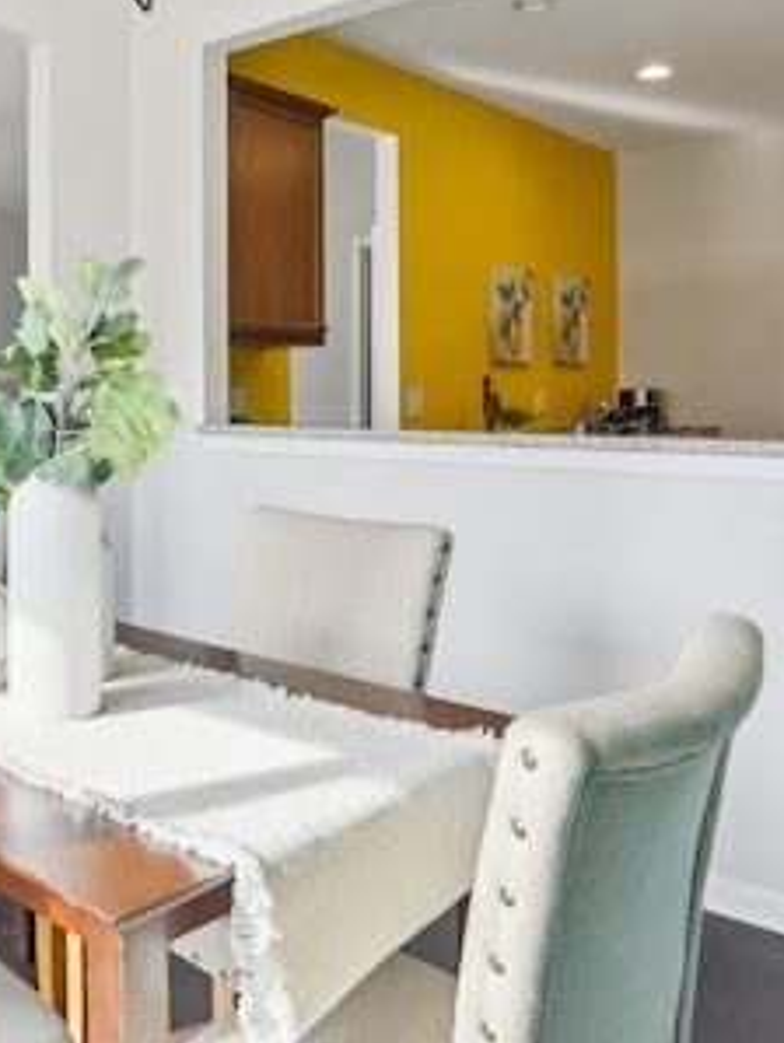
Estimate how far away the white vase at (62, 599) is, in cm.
153.1
